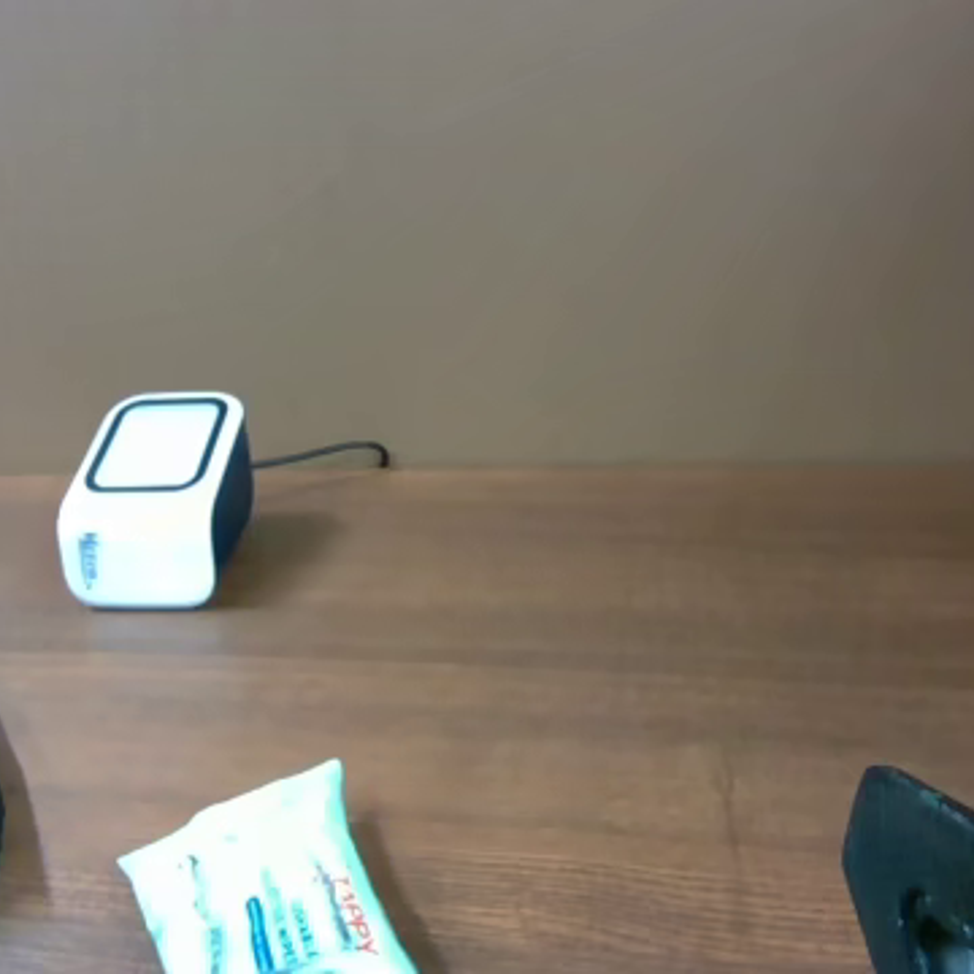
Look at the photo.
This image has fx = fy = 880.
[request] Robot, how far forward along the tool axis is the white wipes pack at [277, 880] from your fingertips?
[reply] Approx. 0.128 m
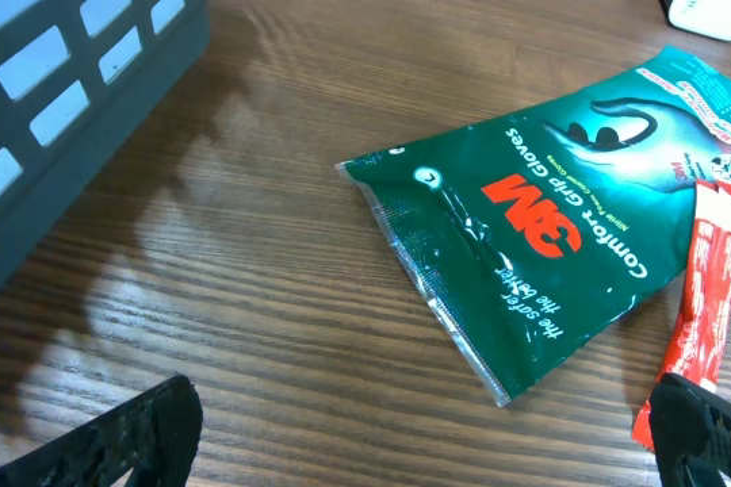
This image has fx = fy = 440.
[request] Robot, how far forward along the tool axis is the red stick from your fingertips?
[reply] Approx. 0.107 m
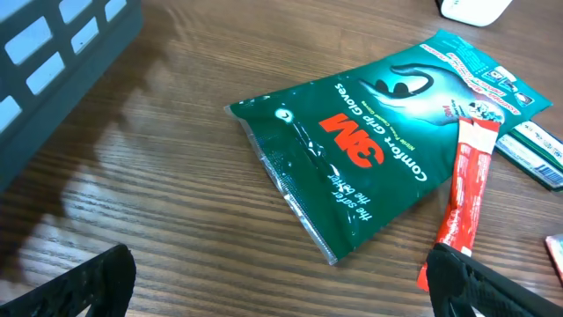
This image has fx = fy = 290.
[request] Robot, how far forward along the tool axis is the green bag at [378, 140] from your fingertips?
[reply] Approx. 0.143 m
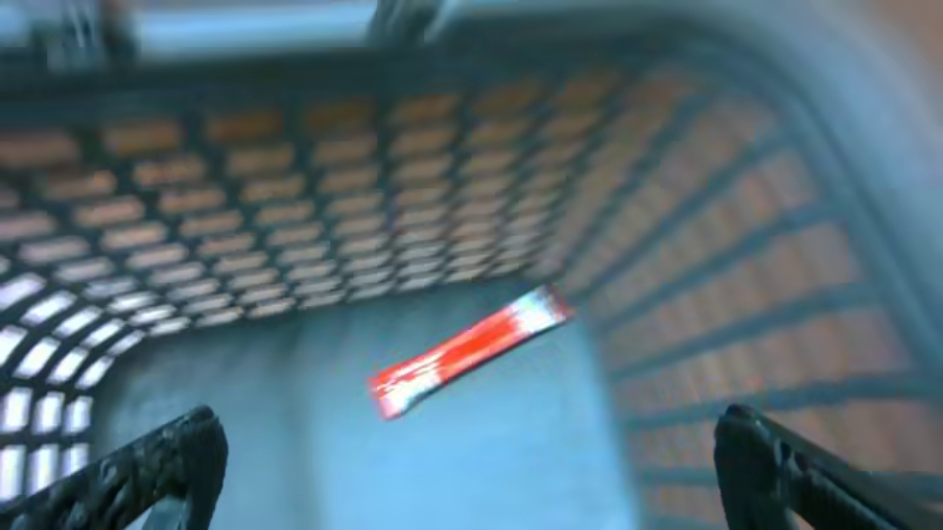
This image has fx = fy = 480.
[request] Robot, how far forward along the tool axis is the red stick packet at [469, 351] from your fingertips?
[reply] Approx. 0.230 m
